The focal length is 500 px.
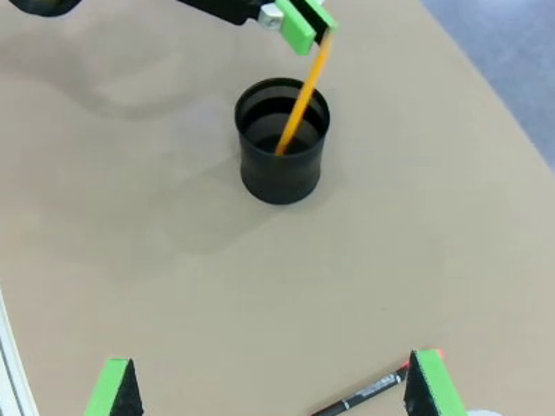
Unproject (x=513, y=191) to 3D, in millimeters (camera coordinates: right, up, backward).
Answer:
(259, 20, -514)

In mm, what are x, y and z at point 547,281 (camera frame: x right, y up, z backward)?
(282, -75, -473)

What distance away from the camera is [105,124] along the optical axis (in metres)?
0.542

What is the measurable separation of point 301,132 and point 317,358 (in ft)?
0.710

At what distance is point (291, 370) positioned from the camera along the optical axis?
1.440 feet

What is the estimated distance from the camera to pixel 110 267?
47.5 cm

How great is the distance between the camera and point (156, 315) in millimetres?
458

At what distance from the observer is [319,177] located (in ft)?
1.644

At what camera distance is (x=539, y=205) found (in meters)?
0.508

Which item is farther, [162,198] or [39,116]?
[39,116]

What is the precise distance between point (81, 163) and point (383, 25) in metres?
0.402

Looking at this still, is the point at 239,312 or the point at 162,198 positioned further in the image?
the point at 162,198

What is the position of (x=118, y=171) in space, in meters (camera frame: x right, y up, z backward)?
(-0.168, 0.039, -0.518)

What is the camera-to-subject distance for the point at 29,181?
1.681ft

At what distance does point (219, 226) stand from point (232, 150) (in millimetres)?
86

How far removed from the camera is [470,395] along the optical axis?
0.428m

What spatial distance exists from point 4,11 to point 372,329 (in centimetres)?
64.8

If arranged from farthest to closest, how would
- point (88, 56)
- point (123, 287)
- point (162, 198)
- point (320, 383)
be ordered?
point (88, 56) → point (162, 198) → point (123, 287) → point (320, 383)

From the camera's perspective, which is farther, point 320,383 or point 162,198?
point 162,198

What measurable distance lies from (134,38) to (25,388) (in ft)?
1.507

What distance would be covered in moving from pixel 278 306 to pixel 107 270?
17.1 cm

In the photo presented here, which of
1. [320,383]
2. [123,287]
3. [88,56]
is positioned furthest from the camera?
[88,56]

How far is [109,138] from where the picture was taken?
535mm
